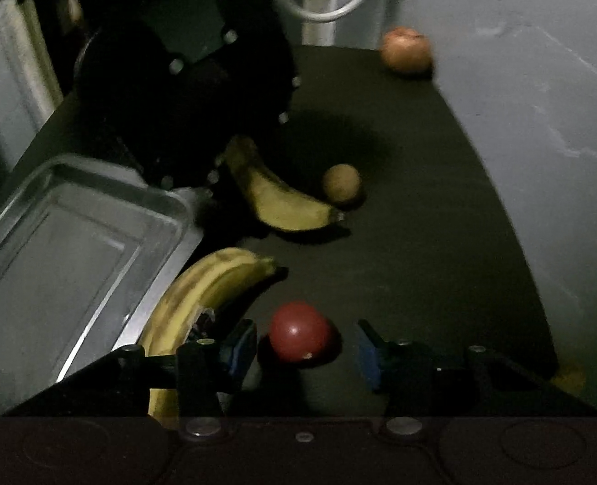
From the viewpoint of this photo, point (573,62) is 6 inches away.
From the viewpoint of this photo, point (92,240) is 8 inches away.
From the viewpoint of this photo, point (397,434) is 2 inches away.
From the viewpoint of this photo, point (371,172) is 10 inches away.
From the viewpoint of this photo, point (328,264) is 8 inches away.
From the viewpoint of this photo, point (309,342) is 6 inches away.
